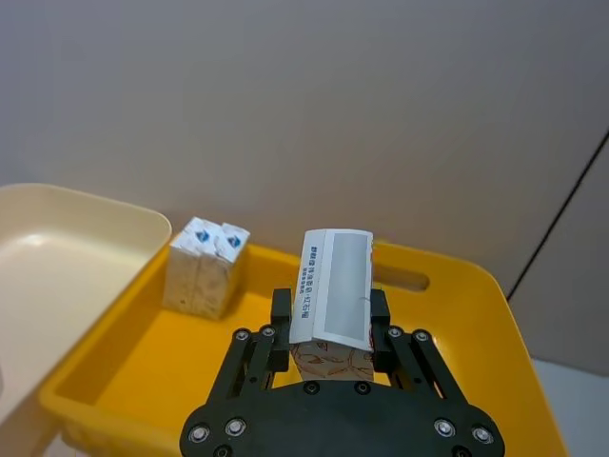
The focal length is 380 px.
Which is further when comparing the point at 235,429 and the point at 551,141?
the point at 551,141

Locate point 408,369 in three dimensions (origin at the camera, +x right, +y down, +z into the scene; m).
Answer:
(0.036, 0.050, 0.132)

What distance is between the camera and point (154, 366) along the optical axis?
38.7cm

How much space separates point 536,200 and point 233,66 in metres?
0.331

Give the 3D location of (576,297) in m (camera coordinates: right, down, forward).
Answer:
(0.308, 0.079, 0.422)

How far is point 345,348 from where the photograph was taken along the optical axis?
148 millimetres

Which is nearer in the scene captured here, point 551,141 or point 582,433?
point 551,141

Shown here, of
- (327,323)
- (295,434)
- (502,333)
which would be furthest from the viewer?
(502,333)

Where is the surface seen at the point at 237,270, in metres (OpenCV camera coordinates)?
(-0.078, 0.049, 0.428)

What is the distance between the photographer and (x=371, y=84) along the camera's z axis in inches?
13.77

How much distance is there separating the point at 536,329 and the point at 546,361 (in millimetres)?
58

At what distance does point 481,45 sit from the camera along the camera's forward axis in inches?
12.39

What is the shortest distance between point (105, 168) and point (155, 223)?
0.091 meters

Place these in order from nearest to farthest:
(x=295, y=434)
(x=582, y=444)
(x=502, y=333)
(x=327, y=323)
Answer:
1. (x=295, y=434)
2. (x=327, y=323)
3. (x=502, y=333)
4. (x=582, y=444)

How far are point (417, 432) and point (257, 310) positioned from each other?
14.82 inches

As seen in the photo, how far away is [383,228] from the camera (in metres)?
0.429

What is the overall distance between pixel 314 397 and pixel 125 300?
306mm

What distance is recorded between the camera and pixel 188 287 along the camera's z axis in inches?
16.49

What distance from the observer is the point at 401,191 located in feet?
1.314

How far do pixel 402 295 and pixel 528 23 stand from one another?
0.304 m

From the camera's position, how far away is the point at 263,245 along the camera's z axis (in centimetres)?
47.6

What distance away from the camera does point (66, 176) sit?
484mm

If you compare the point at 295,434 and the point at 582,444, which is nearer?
the point at 295,434
